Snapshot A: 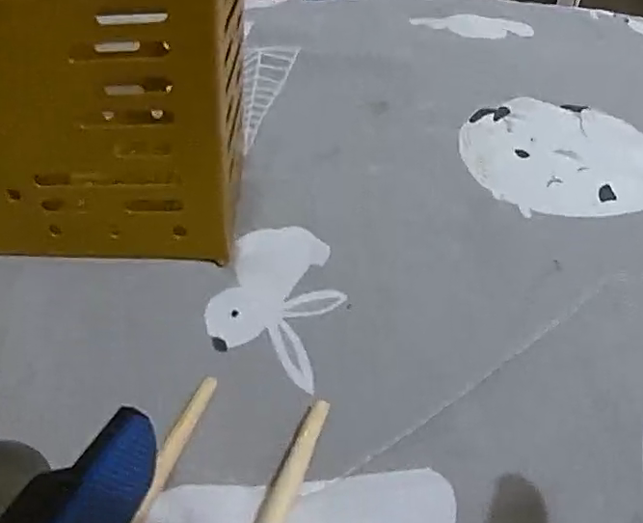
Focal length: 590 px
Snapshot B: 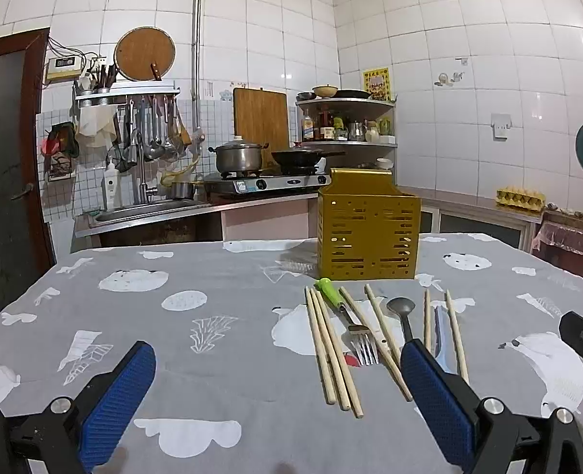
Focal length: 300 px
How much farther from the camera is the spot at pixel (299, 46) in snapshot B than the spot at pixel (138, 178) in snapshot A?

185.4 centimeters.

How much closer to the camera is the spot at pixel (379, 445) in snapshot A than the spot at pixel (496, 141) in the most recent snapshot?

136.7 centimeters.

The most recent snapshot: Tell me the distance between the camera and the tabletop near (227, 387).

~21.8 centimeters.

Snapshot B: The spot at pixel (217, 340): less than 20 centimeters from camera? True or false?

False.

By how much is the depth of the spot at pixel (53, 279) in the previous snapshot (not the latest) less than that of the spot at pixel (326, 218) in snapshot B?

23.5 centimeters.

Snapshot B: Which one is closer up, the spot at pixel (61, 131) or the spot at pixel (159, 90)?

The spot at pixel (61, 131).

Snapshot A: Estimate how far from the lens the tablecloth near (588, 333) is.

~17.6 centimeters.

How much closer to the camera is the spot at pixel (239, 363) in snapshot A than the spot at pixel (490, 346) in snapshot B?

8.3 centimeters.

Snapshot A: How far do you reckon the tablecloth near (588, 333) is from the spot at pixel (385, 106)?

~14.3 centimeters.

